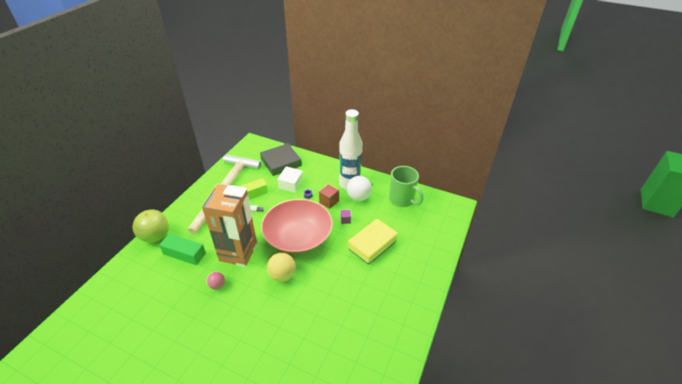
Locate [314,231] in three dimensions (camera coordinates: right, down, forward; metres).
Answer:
(-0.066, 0.099, 1.041)

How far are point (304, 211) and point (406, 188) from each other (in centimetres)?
26.9

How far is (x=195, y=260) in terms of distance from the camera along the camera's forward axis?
951 millimetres

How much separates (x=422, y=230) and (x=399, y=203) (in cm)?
9.9

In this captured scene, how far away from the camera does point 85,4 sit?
1.012m

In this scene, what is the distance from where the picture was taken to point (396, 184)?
1067mm

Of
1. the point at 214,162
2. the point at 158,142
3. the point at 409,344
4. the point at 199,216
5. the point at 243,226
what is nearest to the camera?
the point at 409,344

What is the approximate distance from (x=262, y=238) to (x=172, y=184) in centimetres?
62.2

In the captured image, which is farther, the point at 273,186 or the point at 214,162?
the point at 214,162

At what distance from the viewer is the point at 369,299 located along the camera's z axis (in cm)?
90.3

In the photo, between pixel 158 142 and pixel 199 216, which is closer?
pixel 199 216

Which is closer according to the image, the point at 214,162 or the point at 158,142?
the point at 158,142

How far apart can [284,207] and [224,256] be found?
19.5 centimetres

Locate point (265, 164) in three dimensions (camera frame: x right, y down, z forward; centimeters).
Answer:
(-22.5, -8.2, 122.6)

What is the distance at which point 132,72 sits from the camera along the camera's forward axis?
3.880 ft

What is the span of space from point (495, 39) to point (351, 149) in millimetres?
506

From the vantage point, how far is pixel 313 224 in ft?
3.457

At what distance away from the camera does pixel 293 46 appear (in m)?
1.425

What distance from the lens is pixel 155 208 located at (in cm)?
143.3

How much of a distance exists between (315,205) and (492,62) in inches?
25.48

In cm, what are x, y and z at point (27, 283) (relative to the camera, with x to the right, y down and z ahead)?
(-81.9, 23.9, 108.0)

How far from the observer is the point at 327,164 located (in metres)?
1.243

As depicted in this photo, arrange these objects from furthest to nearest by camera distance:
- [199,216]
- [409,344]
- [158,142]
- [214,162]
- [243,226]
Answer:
1. [214,162]
2. [158,142]
3. [199,216]
4. [243,226]
5. [409,344]
